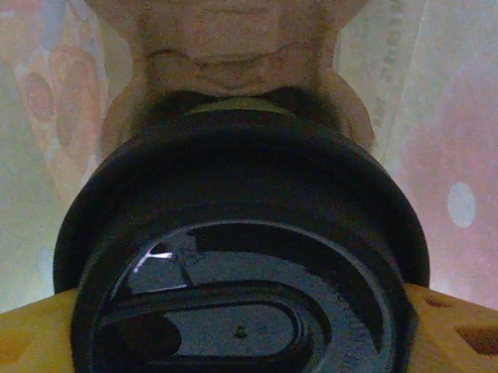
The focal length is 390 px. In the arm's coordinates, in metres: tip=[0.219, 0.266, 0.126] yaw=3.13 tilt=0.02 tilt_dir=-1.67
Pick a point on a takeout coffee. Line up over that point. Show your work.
Takeout coffee: pixel (243, 260)
Spot straight below the gripper: (244, 309)
Offset right in the picture ≈ 0.000 m
Offset up in the picture ≈ 0.025 m
Picture right, in the arm's axes = (cos(yaw), sin(yaw)) = (cos(3.13), sin(3.13)) = (-1.000, 0.012)
Picture up, in the arm's axes = (-sin(yaw), cos(yaw)) = (-0.012, -1.000)
Move = offset right · picture right + offset up · picture up = 0.000 · (-1.000, 0.012) + 0.025 · (-0.012, -1.000) = (0.000, -0.025) m
New position = tip + move = (0.219, 0.266) + (0.000, -0.025) = (0.219, 0.241) m
Length of the move = √(0.000² + (-0.025)²) = 0.025 m
Already lined up (within 0.02 m)? 0.025 ≥ 0.02, so no
